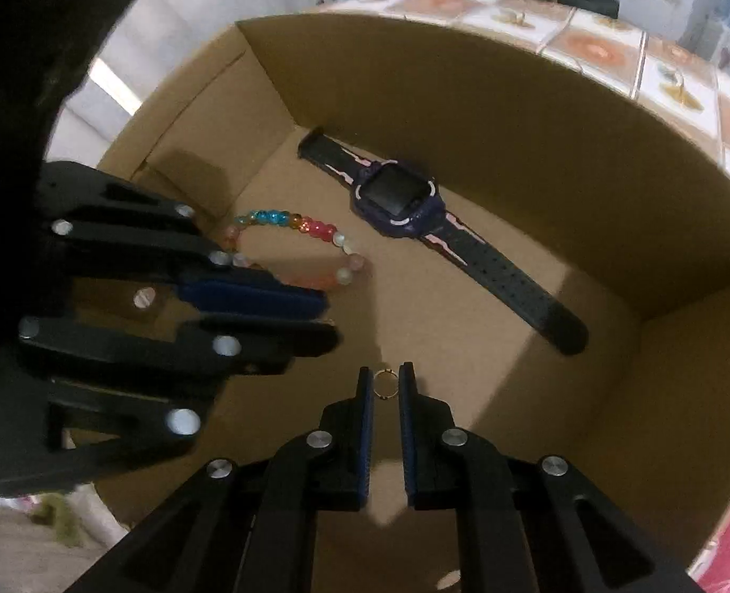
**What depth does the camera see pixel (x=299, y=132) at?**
233 mm.

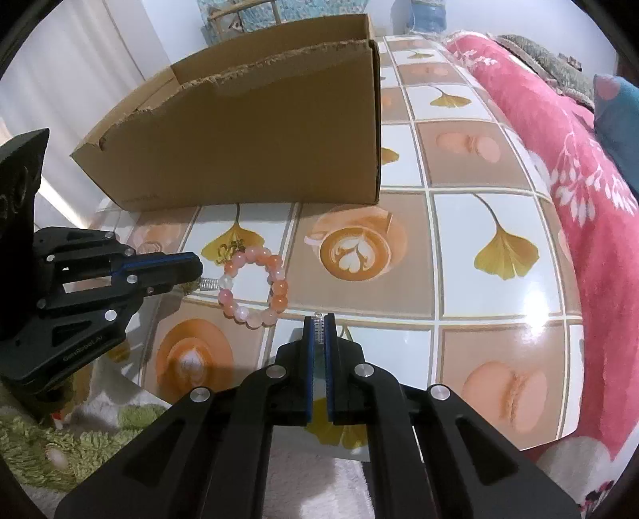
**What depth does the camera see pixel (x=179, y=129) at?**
124 mm.

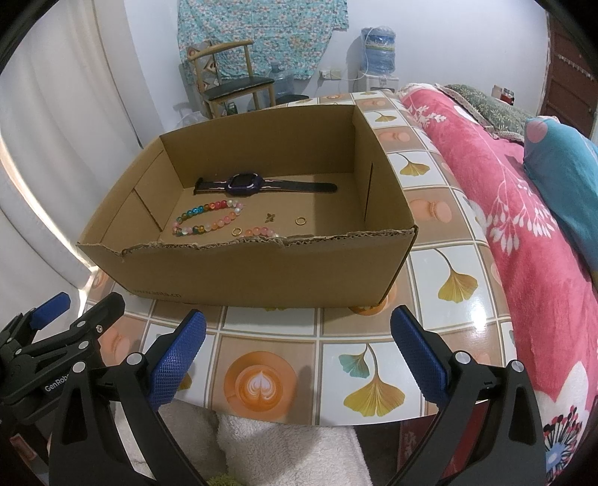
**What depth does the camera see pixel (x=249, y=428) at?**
154 mm.

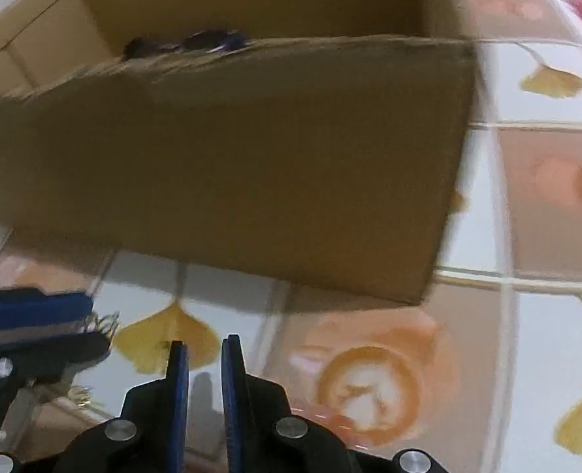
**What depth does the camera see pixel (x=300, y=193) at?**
120 mm.

